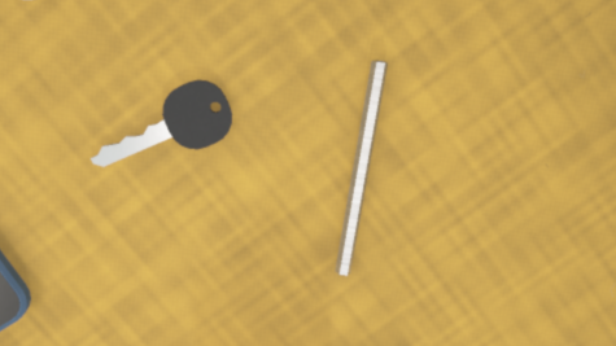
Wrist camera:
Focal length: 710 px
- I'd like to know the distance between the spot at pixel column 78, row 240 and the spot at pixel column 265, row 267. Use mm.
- It's about 73 mm.
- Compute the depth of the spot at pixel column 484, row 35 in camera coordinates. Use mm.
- Approximately 263 mm.
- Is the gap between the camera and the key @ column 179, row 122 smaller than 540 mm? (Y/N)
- Y.
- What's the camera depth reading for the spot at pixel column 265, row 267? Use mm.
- Its depth is about 278 mm.
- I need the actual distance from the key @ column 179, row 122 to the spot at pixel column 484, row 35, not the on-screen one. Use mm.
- Roughly 117 mm.
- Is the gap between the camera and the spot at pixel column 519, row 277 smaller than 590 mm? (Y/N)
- Y.
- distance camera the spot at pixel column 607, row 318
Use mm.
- It's roughly 291 mm from the lens.
